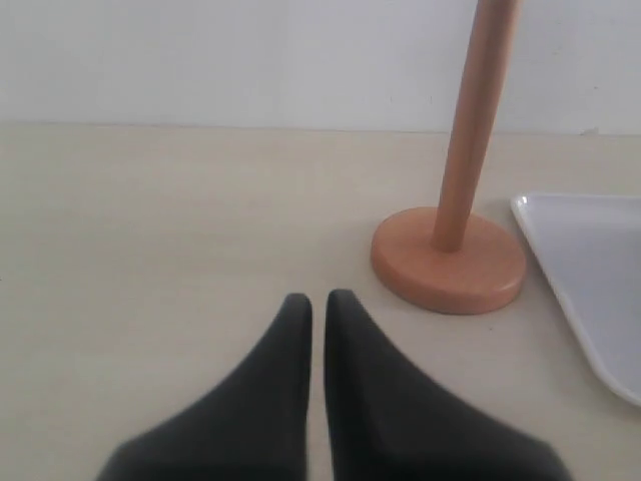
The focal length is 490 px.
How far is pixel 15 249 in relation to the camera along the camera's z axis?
435mm

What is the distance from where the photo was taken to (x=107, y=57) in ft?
1.99

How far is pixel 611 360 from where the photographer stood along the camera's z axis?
1.119 feet

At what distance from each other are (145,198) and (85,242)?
8.2 cm

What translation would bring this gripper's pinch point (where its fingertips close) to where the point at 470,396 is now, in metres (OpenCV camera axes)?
(0.095, 0.081, 0.196)

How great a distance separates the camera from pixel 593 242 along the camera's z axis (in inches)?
18.11

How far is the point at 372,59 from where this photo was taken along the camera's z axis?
61.8 cm

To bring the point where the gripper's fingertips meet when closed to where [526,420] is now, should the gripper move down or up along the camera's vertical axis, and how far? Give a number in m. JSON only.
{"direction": "down", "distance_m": 0.091}

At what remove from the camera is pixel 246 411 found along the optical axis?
65mm

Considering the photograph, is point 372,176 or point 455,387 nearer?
point 455,387

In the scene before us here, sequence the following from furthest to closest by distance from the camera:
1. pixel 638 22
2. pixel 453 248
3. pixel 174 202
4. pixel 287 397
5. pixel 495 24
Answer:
pixel 638 22 → pixel 174 202 → pixel 453 248 → pixel 495 24 → pixel 287 397

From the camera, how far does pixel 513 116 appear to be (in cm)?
66.7

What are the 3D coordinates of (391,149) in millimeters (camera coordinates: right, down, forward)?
(92, -87, 627)

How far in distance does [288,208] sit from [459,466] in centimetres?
45.4

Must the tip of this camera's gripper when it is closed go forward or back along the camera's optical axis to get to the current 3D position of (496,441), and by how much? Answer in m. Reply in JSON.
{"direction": "back", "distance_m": 0.062}

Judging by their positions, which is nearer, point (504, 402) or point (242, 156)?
point (504, 402)

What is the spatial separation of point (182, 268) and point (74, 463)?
0.565 ft

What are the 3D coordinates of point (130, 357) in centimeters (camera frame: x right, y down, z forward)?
(-12.7, 9.4, 33.6)

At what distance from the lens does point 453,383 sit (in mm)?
323

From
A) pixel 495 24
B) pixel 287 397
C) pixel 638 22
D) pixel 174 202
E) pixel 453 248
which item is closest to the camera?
pixel 287 397

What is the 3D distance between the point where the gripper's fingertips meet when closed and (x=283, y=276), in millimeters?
294

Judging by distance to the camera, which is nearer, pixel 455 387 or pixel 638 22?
pixel 455 387

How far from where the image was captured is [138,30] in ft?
1.93

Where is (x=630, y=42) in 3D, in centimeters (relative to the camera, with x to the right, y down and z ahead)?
(38.1, -21.4, 60.7)

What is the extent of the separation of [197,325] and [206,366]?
40mm

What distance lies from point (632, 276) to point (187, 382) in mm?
366

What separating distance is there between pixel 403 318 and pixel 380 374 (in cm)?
30.4
